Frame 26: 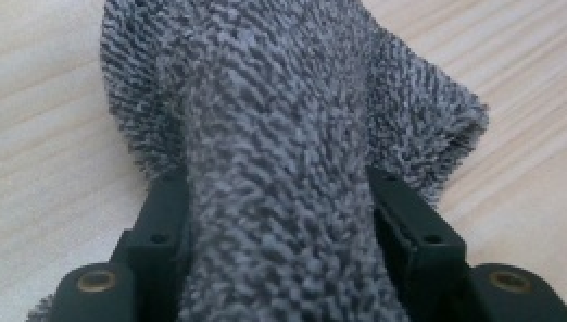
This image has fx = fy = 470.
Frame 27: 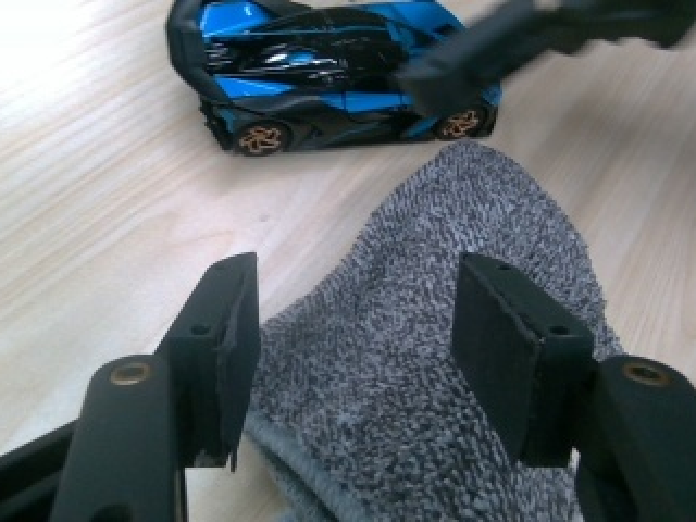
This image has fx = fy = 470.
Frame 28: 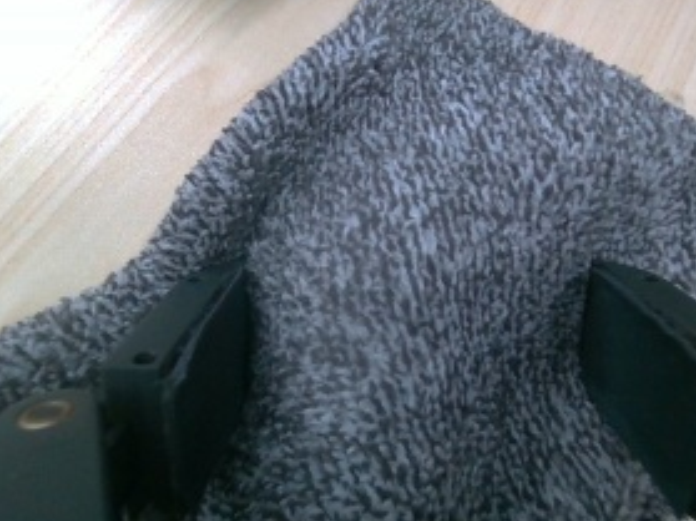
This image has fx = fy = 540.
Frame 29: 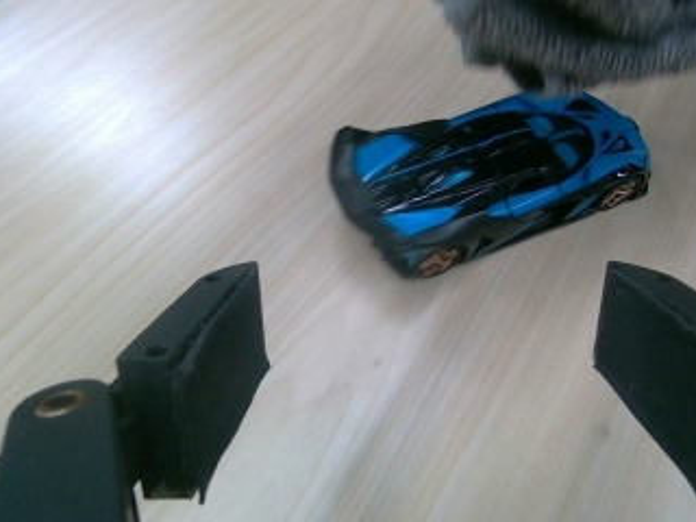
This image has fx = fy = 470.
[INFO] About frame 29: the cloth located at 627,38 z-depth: 13.5 cm
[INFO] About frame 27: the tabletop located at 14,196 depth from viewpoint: 16.3 cm
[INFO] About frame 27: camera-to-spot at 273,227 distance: 18.4 cm
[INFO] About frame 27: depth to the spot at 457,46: 13.2 cm
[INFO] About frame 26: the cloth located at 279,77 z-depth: 7.9 cm
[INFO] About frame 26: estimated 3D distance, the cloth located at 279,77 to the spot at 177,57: 2.2 cm
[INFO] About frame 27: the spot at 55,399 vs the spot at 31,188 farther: the spot at 31,188
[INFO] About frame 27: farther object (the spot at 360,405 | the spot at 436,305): the spot at 436,305
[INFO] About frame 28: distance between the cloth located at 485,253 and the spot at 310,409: 3.8 cm
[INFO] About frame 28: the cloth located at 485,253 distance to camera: 9.0 cm
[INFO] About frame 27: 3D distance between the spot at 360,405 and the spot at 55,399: 9.6 cm
